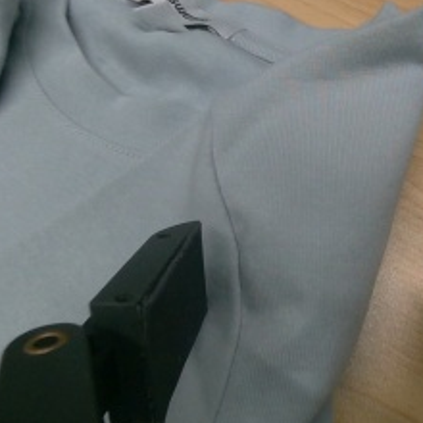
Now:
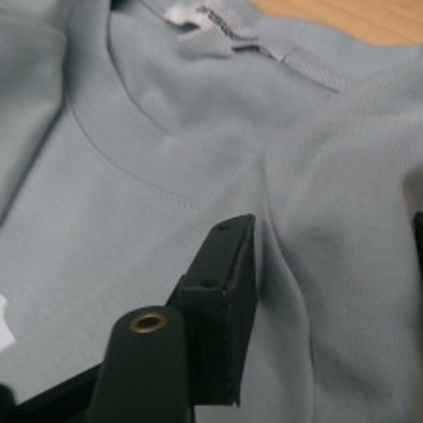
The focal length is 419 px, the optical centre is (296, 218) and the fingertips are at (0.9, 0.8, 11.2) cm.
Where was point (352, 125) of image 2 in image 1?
[293, 90]
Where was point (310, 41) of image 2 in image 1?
[257, 23]
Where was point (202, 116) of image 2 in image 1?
[154, 80]
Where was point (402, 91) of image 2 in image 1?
[335, 59]
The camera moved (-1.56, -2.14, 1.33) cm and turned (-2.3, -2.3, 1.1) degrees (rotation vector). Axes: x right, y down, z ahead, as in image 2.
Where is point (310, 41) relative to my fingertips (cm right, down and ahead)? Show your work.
Same point in image 1: (257, 23)
Lens distortion: small
With the camera's turn undone = (257, 23) rotated by (2.3, 2.3, -1.1) degrees = (269, 3)
Shift in x = 269 - 310 = -41 px
Pixels from centre = 269 - 296 = -27 px
Depth = (focal length × move right - pixels from centre × move ahead) / shift = (419 × (-1.56) - (-27) × 1.33) / (-41) = (-653.64 - (-35.91)) / (-41) = -617.73 / (-41) = 15.1 cm
Right of the camera = (x - centre x) × depth / focal length = (310 - 296) × 15.1 / 419 = 0.5 cm
Down from the camera = (y - centre y) × depth / focal length = (41 - 218) × 15.1 / 419 = -6.4 cm
From the fingertips = (right, down, depth) - fingertips = (0.5, -6.4, 15.1) - (0.9, 0.8, 11.2) = (-0.4, -7.2, 3.9) cm
Between the fingers? no
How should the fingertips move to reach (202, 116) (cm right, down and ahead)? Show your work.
Same point in image 1: (154, 80)
Lens distortion: small
With the camera's turn undone = (154, 80) rotated by (2.3, 2.3, -1.1) degrees = (168, 66)
Shift in y = 66 - 116 = -50 px
Pixels from centre = 66 - 218 = -152 px
Depth = (focal length × move down - pixels from centre × move ahead) / shift = (419 × (-2.14) - (-152) × 1.33) / (-50) = (-896.66 - (-202.16)) / (-50) = -694.5 / (-50) = 13.9 cm
Right of the camera = (x - centre x) × depth / focal length = (202 - 296) × 13.9 / 419 = -3.1 cm
Down from the camera = (y - centre y) × depth / focal length = (116 - 218) × 13.9 / 419 = -3.4 cm
From the fingertips = (right, down, depth) - fingertips = (-3.1, -3.4, 13.9) - (0.9, 0.8, 11.2) = (-4.0, -4.2, 2.7) cm
Between the fingers? no
